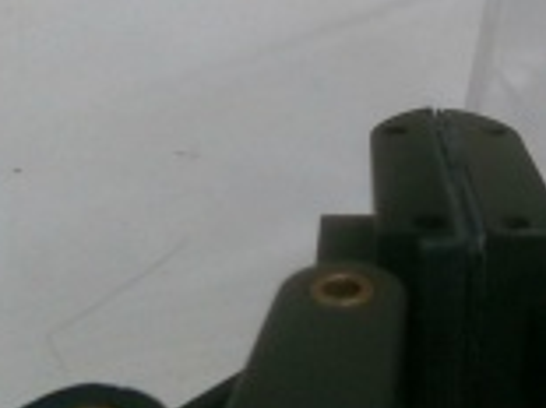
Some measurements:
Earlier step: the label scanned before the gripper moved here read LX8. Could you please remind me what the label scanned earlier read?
The label scanned earlier read LX8.
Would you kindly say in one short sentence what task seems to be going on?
No clear task can be made out, as the gripper is just held over a plain pale surface.
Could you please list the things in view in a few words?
Dark gripper parts, pale surface
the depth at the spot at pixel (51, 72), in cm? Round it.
21
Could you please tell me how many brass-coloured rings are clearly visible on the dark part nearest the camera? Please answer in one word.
One
